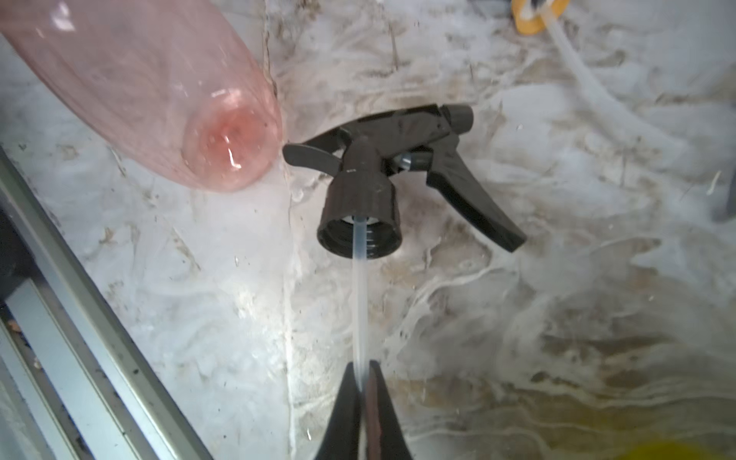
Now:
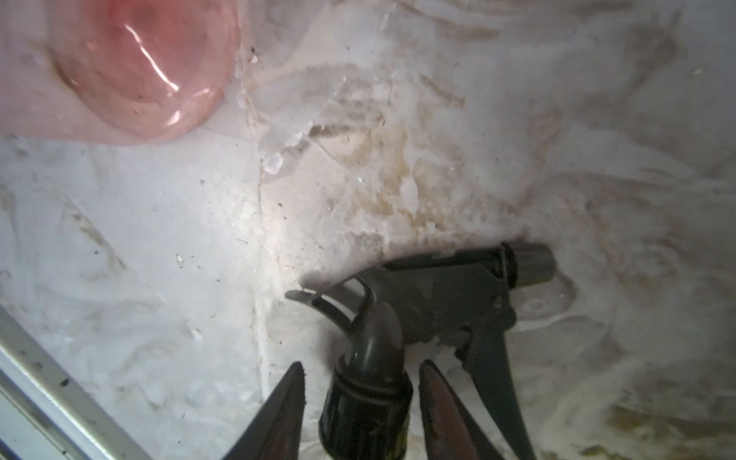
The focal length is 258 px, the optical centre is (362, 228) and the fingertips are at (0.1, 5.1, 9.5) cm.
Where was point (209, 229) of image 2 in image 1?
[257, 239]
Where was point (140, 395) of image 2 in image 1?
[194, 369]
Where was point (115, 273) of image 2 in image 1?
[193, 274]
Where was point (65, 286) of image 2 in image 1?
[158, 287]
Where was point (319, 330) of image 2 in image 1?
[326, 299]
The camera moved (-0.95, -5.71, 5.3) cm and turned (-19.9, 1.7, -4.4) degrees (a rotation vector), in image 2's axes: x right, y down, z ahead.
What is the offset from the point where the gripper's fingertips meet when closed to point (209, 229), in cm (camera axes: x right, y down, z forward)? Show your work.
Same point in image 1: (257, 239)
Lens distortion: small
Corrected for the turn = (257, 239) rotated by (19.9, -1.7, 4.4) degrees = (245, 137)
Parallax in y = 137 - 229 = -92 px
Pixels from centre = 137 - 228 = -91 px
Depth = (focal length × move down - pixels from centre × move ahead) / parallax = (258 × (-5.71) - (-91) × 5.3) / (-92) = (-1473.18 - (-482.3)) / (-92) = -990.88 / (-92) = 10.8 cm
Right of the camera = (x - centre x) × depth / focal length = (209 - 362) × 10.8 / 258 = -6.4 cm
Down from the camera = (y - centre y) × depth / focal length = (229 - 228) × 10.8 / 258 = 0.0 cm
From the fingertips = (right, down, depth) - fingertips = (-6.4, 0.0, 10.8) - (0.1, 5.1, 9.5) = (-6.5, -5.1, 1.3) cm
Between the fingers? no
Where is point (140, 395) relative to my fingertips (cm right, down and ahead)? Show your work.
Same point in image 1: (194, 369)
Lens distortion: small
Corrected for the turn = (194, 369) rotated by (19.9, -1.7, 4.4) degrees = (195, 258)
Parallax in y = 258 - 395 = -137 px
Pixels from centre = 258 - 228 = 30 px
Depth = (focal length × move down - pixels from centre × move ahead) / parallax = (258 × (-5.71) - 30 × 5.3) / (-137) = (-1473.18 - 159) / (-137) = -1632.18 / (-137) = 11.9 cm
Right of the camera ≈ -10.3 cm
Down from the camera ≈ 7.2 cm
From the fingertips = (right, down, depth) - fingertips = (-10.3, 7.2, 11.9) - (0.1, 5.1, 9.5) = (-10.4, 2.1, 2.4) cm
Between the fingers? no
